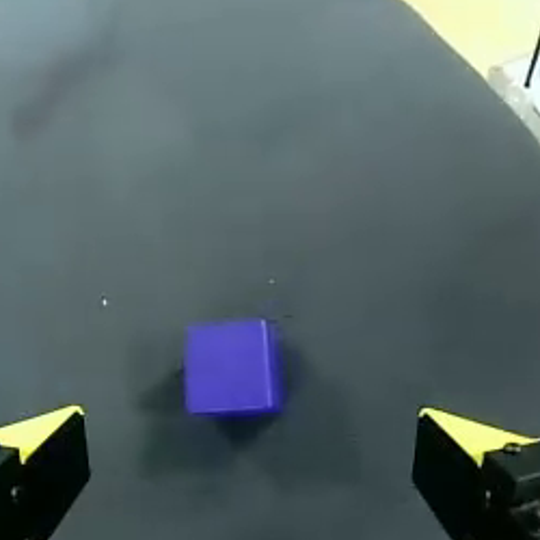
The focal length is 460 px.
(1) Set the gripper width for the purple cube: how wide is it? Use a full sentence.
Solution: The width across the purple cube works out to 3.2 cm.
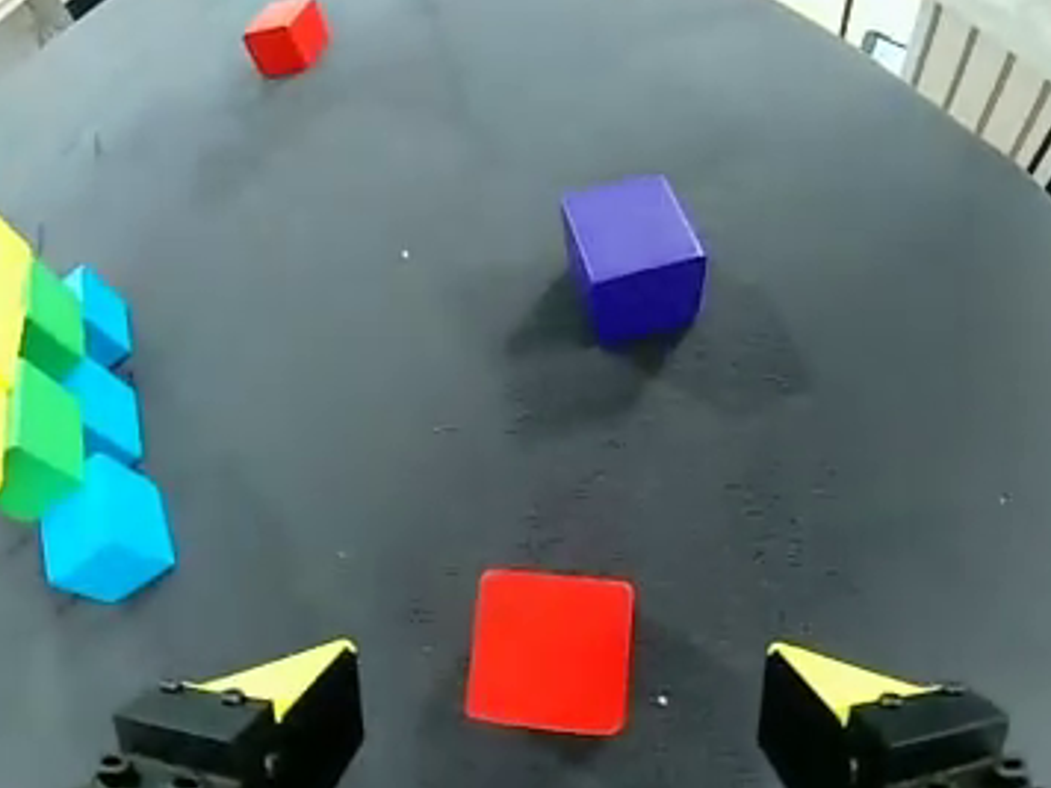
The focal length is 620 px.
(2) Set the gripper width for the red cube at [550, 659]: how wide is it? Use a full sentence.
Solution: The width across the red cube at [550, 659] works out to 3.0 cm.
